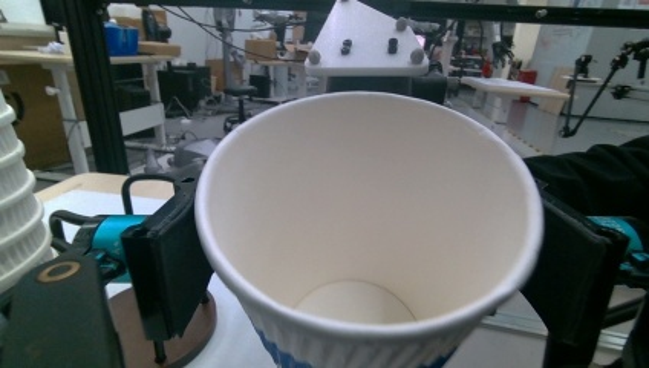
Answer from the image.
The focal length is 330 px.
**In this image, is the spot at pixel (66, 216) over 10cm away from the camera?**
yes

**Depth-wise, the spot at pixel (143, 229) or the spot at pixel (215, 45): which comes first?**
spot at pixel (143, 229)

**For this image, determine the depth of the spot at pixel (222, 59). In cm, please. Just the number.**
399.2

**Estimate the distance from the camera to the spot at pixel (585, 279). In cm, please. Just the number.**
6.5

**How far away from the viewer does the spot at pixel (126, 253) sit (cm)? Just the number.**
6.5

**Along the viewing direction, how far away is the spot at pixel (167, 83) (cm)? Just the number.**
347.7

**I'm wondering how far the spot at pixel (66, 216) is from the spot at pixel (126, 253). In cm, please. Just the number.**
18.2

